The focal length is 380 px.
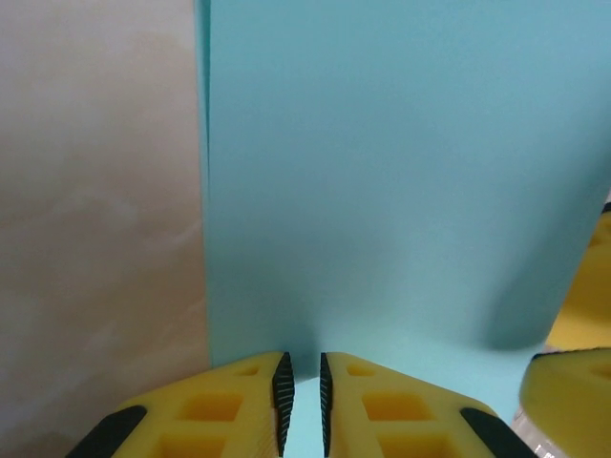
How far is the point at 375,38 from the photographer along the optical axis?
0.07 m

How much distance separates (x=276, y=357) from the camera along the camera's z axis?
8.5cm

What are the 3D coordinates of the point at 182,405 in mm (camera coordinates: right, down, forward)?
(-21, 31, 66)

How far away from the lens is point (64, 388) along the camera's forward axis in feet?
0.22

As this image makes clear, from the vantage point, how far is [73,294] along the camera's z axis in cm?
6.3

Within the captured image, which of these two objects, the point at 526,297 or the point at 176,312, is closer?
the point at 176,312

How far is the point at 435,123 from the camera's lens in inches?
3.37

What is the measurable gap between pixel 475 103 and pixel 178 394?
0.290 feet

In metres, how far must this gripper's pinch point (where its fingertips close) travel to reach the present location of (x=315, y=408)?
0.01

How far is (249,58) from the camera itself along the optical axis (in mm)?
66

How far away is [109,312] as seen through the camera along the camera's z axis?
67 mm

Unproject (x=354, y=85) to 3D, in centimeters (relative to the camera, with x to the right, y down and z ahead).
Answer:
(1.1, -3.0, 7.6)

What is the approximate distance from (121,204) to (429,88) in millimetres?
67

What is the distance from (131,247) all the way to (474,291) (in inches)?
3.58

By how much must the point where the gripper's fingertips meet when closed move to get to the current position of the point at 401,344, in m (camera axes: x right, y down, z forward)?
(0.028, -0.002, 0.013)

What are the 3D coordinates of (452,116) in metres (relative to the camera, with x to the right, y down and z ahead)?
(0.035, -0.027, 0.086)

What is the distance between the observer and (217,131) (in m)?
0.07

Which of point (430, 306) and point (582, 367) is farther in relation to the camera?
point (430, 306)

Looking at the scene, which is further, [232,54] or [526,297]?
[526,297]

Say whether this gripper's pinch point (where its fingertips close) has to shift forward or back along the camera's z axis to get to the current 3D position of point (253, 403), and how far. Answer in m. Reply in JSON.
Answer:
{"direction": "back", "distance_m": 0.028}

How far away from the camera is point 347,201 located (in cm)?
8.4

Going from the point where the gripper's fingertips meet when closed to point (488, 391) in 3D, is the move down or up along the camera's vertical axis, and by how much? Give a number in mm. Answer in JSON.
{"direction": "down", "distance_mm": 20}

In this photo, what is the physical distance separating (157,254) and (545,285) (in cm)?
10.8

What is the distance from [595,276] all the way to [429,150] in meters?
0.06

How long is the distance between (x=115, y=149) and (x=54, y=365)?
0.127 feet
